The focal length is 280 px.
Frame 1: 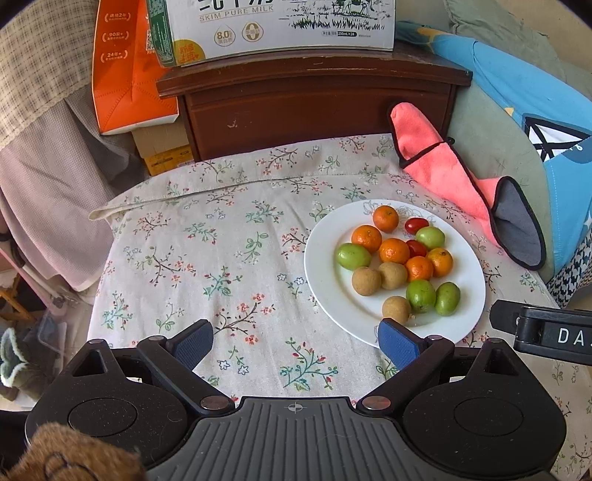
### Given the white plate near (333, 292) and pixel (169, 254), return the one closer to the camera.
The white plate near (333, 292)

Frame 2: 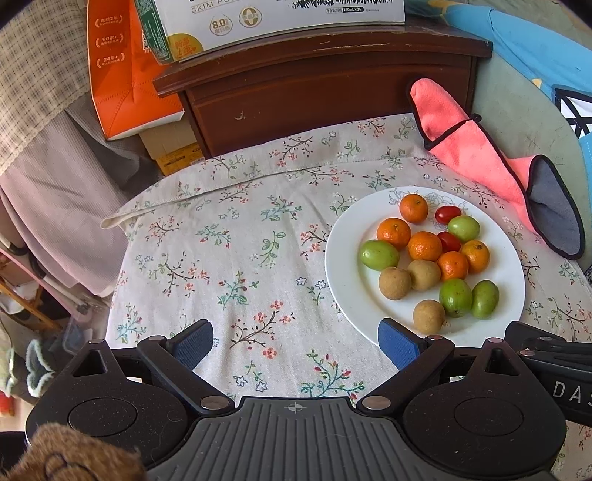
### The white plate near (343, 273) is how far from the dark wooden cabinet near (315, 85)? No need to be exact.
26 centimetres

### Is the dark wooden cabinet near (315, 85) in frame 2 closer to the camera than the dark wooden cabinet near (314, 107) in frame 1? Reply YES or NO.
YES

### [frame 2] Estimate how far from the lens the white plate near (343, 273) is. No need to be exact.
25 centimetres

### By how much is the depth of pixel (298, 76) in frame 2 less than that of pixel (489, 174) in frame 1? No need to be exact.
5 centimetres

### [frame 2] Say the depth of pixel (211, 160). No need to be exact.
38 centimetres

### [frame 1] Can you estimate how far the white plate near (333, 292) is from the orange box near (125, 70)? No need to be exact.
53 centimetres

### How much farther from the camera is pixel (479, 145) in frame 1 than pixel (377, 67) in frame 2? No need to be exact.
6 centimetres

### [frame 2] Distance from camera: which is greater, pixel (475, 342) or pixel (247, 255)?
Pixel (247, 255)

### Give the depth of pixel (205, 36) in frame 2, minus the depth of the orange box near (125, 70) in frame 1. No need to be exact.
-8 centimetres

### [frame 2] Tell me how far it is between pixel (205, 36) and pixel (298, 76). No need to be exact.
15 centimetres

